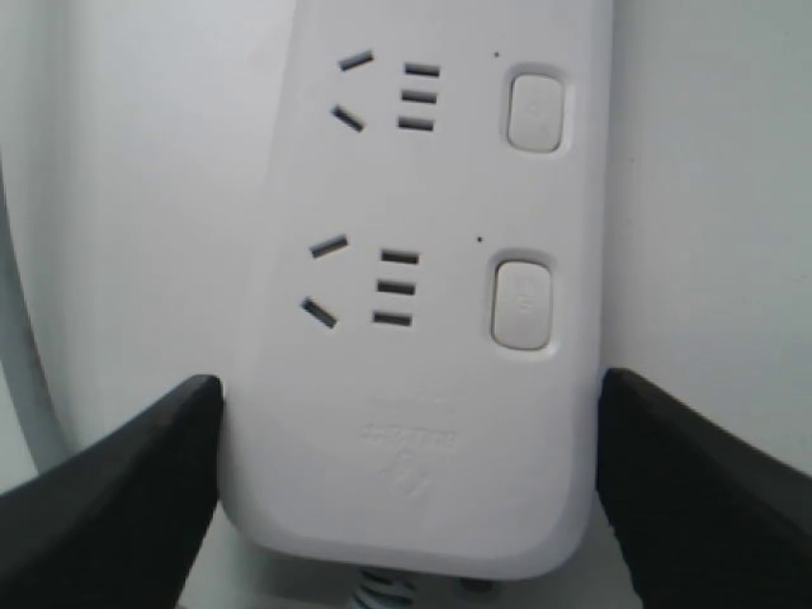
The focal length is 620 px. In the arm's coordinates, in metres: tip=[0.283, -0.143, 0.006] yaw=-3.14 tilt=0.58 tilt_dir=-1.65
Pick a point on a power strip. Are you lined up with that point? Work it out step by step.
Power strip: at (432, 395)
Spot straight below the gripper: (412, 442)
Gap right in the picture ≈ 0.003 m
Gap up in the picture ≈ 0.009 m
Picture right, in the arm's axes = (cos(yaw), sin(yaw)) = (cos(-3.14), sin(-3.14)) = (-1.000, -0.002)
Picture up, in the arm's axes = (-sin(yaw), cos(yaw)) = (0.002, -1.000)
Move = gap right * picture right + gap up * picture up = 0.003 * (-1.000, -0.002) + 0.009 * (0.002, -1.000) = (-0.003, -0.009) m
New position = tip + move = (0.283, -0.143) + (-0.003, -0.009) = (0.280, -0.152) m
Length of the move = sqrt((-0.003)^2 + (-0.009)^2) = 0.009 m
Lined up (within 0.02 m)? 0.009 < 0.02, so yes
